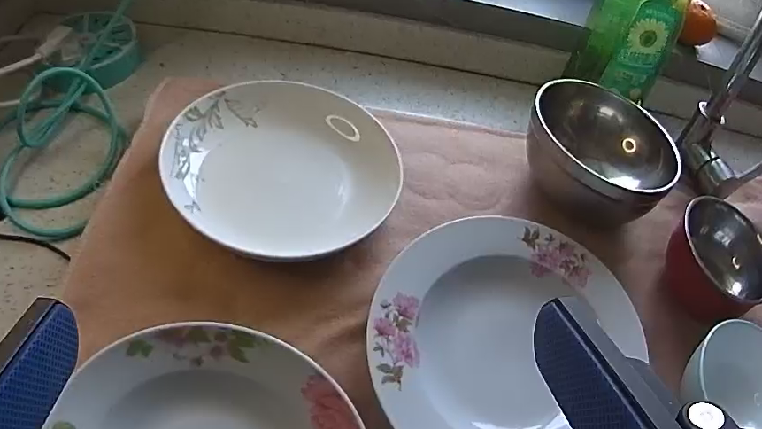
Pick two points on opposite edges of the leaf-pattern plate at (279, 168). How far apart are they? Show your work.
Physical size ≈ 18.1 cm
Opposite edges: (159, 170), (403, 170)
Size in pixels = 403 - 159 = 244 px
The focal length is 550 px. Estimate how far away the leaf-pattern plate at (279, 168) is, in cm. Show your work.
Distance = focal length * physical size / size in pixels = 550 * 18.1 / 244 = 40.8 cm
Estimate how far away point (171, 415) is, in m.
0.275
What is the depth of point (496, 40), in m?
0.592
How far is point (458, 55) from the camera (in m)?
0.607
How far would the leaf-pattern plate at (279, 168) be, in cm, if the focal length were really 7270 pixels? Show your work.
Distance = focal length * physical size / size in pixels = 7270 * 18.1 / 244 = 539.3 cm
